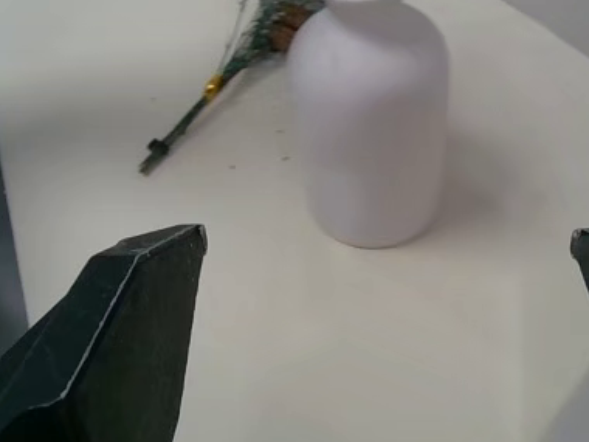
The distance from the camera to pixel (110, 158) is 40.7 centimetres.
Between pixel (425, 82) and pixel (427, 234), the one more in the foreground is pixel (425, 82).
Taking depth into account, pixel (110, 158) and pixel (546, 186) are 27.7 centimetres apart.
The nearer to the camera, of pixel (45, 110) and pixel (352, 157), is pixel (352, 157).
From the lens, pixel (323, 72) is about 26.9 centimetres away.
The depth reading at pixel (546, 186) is 35.8 centimetres.
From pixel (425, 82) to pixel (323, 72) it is 4.7 centimetres.
